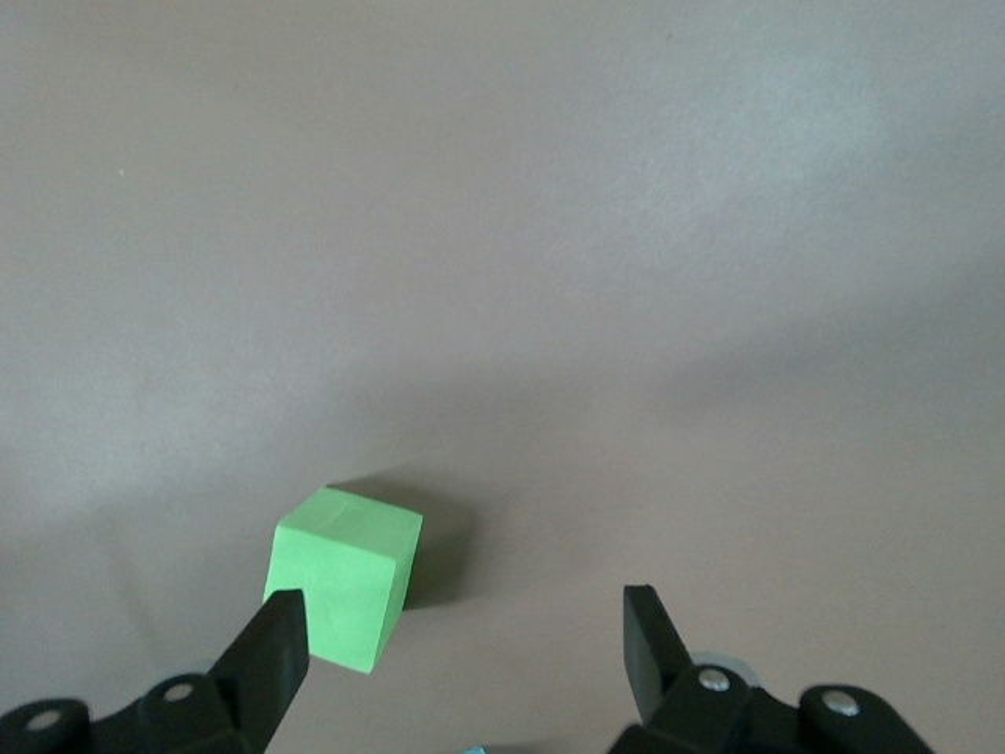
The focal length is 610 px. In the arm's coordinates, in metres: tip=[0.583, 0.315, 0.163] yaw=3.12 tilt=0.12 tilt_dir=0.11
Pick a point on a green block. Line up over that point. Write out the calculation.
Green block: pixel (343, 549)
Spot straight below the gripper: (519, 448)
Offset right in the image ≈ -0.077 m
Offset up in the image ≈ -0.033 m
Image right, in the arm's axes = (cos(yaw), sin(yaw)) = (cos(3.12), sin(3.12)) = (-1.000, 0.022)
Image up, in the arm's axes = (-sin(yaw), cos(yaw)) = (-0.022, -1.000)
Move = offset right × image right + offset up × image up = -0.077 × (-1.000, 0.022) + (-0.033) × (-0.022, -1.000) = (0.078, 0.031) m
New position = tip + move = (0.583, 0.315) + (0.078, 0.031) = (0.661, 0.346) m
Distance to move = √(0.078² + 0.031²) = 0.084 m
Lined up already (within 0.02 m)? 0.084 ≥ 0.02, so no
